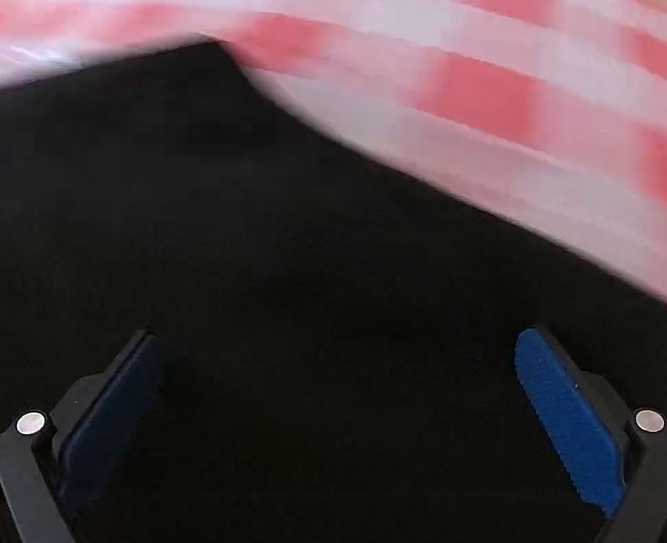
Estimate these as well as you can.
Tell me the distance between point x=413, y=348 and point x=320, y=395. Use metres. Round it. ~0.03 metres
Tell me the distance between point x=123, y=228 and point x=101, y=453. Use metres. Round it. ~0.08 metres
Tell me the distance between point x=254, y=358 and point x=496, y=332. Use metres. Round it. ~0.07 metres
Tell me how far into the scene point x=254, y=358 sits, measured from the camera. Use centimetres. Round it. 12 centimetres from the camera.
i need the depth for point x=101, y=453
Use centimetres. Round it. I'd say 7 centimetres.
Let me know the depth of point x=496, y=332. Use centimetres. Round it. That's 13 centimetres.
